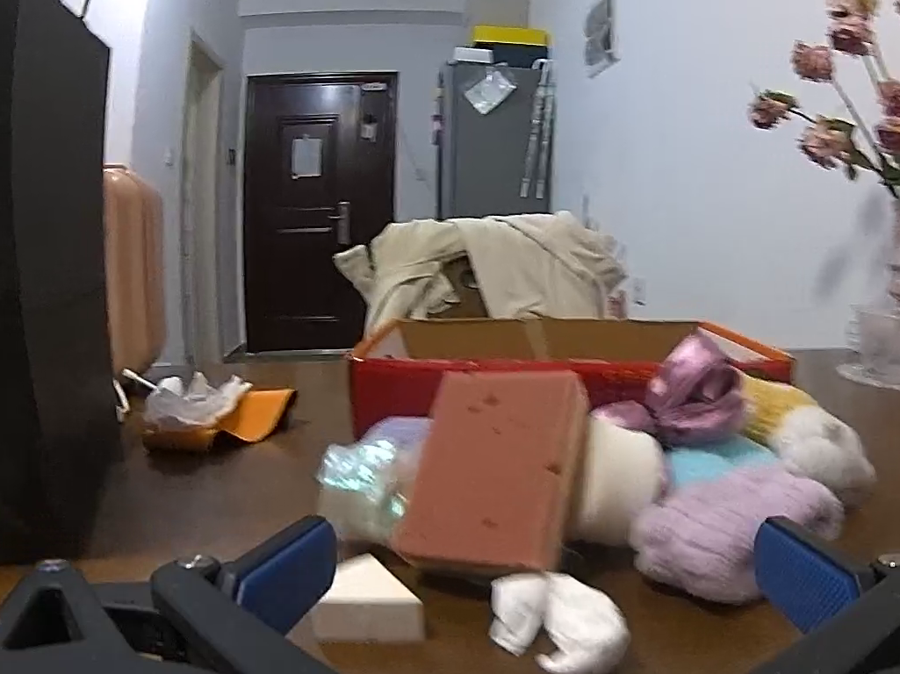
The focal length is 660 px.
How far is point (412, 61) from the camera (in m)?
4.537
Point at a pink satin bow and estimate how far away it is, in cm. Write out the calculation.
Location: (694, 403)
Edges: (654, 376), (708, 442)
Size in the image = √((708 − 654)² + (442 − 376)²) = 85 px
Actual size ≈ 5.0 cm
Distance from the camera = focal length × actual size ÷ size in the image = 660 × 5.0 ÷ 85 = 38.8 cm
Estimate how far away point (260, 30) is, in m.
4.180
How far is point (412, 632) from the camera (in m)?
0.243
